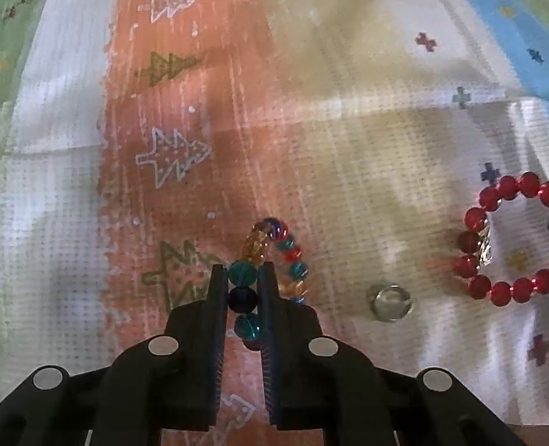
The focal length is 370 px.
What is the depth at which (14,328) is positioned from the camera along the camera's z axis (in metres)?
0.149

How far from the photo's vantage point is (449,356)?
172 mm

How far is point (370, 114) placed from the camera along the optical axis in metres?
0.214

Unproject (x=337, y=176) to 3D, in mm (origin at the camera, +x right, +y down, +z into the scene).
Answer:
(35, -25, 200)

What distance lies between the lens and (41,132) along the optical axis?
7.38 inches

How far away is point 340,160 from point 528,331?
156 mm

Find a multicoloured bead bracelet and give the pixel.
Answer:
[289, 252]

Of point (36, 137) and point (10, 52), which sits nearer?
point (36, 137)

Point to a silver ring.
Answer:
[389,302]

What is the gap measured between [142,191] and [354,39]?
0.580 ft

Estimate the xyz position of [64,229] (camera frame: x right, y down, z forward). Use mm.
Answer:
(-109, 6, 172)

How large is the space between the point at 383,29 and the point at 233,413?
26.6 centimetres

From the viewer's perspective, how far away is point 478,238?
0.187m

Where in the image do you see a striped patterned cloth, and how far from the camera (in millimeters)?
[175,60], 217 millimeters

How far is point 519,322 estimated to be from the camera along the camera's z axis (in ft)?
0.586

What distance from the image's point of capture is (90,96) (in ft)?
0.660

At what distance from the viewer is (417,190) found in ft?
0.660

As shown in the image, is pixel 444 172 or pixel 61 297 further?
pixel 444 172

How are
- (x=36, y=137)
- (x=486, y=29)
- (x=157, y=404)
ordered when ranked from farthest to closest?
1. (x=486, y=29)
2. (x=36, y=137)
3. (x=157, y=404)

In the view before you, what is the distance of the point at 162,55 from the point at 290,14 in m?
0.099
